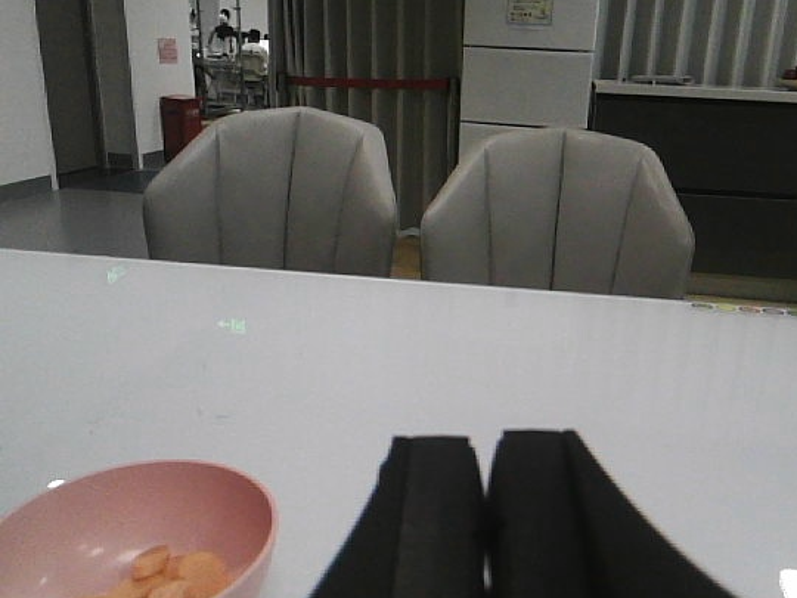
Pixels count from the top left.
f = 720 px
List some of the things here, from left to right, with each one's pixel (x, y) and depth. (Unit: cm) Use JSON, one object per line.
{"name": "orange carrot slice", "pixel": [151, 561], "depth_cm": 39.0}
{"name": "gray chair", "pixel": [291, 188], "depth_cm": 139.3}
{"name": "gray chair", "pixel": [540, 208], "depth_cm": 130.4}

